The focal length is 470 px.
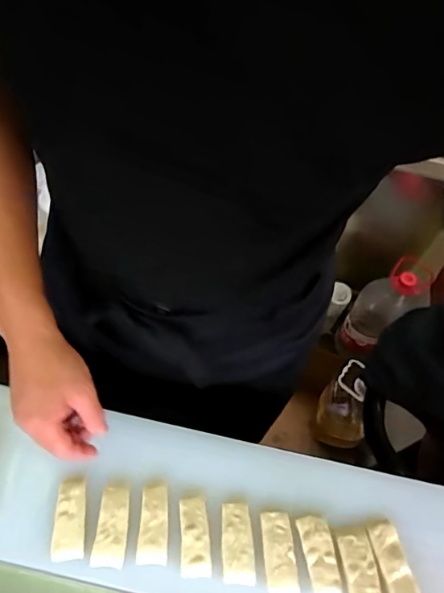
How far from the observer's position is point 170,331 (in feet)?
1.634

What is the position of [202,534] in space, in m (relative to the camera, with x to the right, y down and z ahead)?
(-0.021, 0.253, 0.489)

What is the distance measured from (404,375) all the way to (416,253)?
0.644m

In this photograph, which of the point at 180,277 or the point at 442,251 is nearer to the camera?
the point at 180,277

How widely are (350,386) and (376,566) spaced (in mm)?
763

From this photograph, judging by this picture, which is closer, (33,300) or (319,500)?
(33,300)

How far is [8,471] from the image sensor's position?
1.892 ft

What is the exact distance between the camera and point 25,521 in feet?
1.844

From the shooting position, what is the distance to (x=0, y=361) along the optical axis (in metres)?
1.512

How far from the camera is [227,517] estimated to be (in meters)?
0.505

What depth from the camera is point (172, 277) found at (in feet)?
1.537

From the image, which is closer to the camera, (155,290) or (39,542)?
(155,290)

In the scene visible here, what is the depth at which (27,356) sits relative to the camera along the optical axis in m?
0.434

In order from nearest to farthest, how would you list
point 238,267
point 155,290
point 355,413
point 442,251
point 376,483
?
1. point 238,267
2. point 155,290
3. point 376,483
4. point 442,251
5. point 355,413

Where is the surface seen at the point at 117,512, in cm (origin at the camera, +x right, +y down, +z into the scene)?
(-11.4, 23.7, 50.3)

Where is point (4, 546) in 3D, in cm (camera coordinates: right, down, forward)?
(-25.8, 29.6, 53.8)

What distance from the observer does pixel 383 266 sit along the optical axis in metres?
1.312

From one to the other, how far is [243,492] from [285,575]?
0.113 metres

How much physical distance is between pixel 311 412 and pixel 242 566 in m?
1.063

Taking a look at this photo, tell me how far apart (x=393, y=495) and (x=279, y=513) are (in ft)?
0.444

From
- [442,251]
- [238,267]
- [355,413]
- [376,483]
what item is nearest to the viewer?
[238,267]

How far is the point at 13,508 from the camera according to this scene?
563 millimetres

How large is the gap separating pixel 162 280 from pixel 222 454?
0.259 meters
